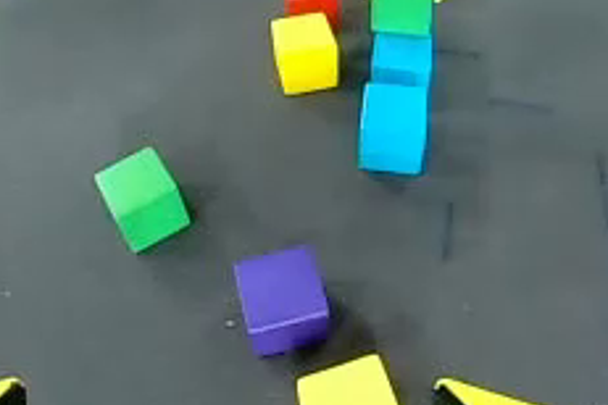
Width of the green cube at x=140, y=193 please. [metres] Format: JSON
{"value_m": 0.029}

Nearer to camera: the purple cube at x=288, y=311, or the green cube at x=140, y=193? Format: JSON
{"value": "purple cube"}

How wide do my fingers need to spread to hold the purple cube at x=288, y=311? [metres] Format: JSON
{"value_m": 0.030}

